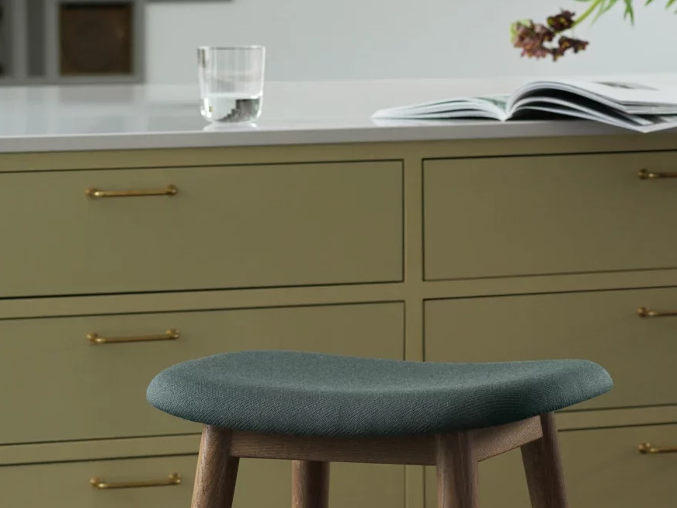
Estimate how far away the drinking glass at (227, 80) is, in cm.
445.1
